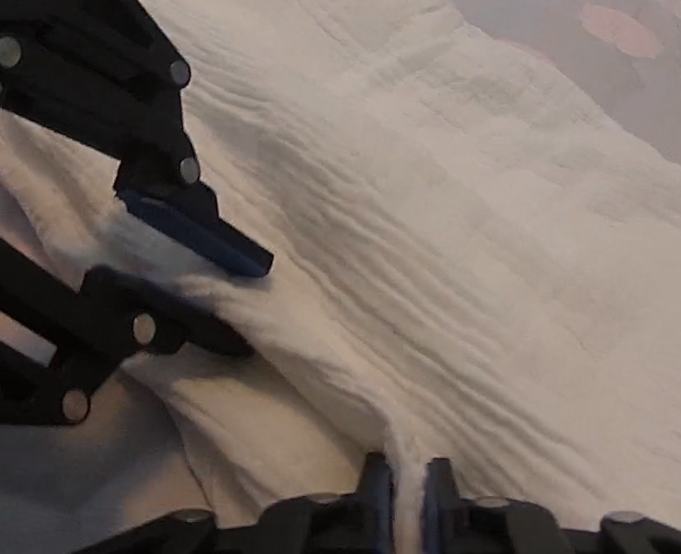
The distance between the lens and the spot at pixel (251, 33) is 0.27m.
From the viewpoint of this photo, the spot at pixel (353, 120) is 0.20m away.
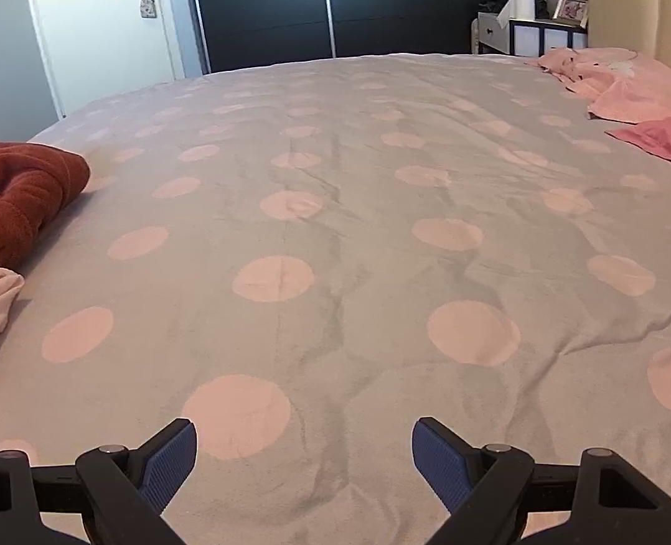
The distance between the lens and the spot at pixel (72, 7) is 2.06m.
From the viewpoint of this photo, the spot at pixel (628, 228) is 0.47m away.
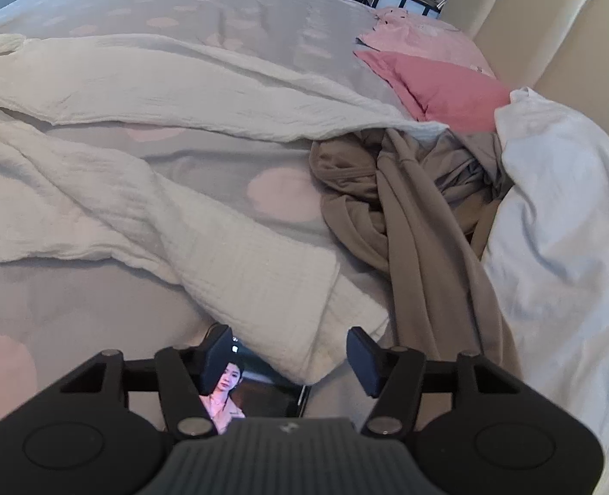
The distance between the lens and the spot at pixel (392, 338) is 0.24m.
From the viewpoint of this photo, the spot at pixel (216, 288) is 0.20m away.
